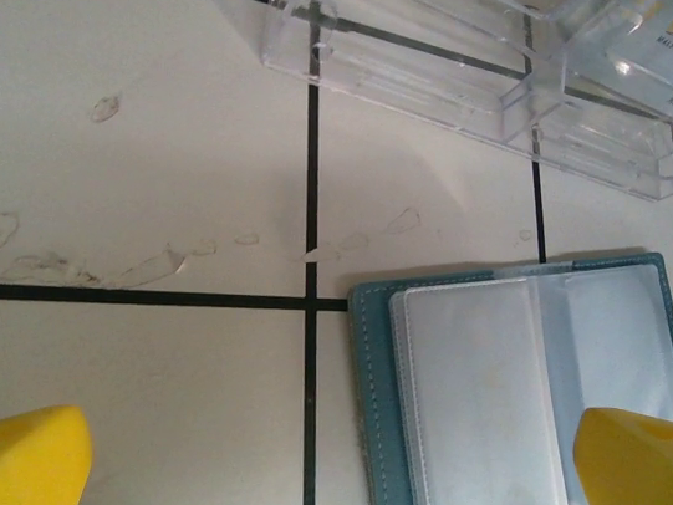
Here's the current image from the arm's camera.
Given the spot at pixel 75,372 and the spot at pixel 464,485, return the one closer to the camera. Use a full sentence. Comparing the spot at pixel 75,372 and the spot at pixel 464,485, the smaller distance from the camera belongs to the spot at pixel 75,372.
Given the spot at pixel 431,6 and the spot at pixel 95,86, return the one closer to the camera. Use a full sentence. Comparing the spot at pixel 431,6 and the spot at pixel 95,86, the smaller distance from the camera belongs to the spot at pixel 95,86.
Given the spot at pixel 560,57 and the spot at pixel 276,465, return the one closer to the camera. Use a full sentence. Comparing the spot at pixel 560,57 and the spot at pixel 276,465, the smaller distance from the camera belongs to the spot at pixel 276,465.
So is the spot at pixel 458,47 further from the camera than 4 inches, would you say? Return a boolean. True
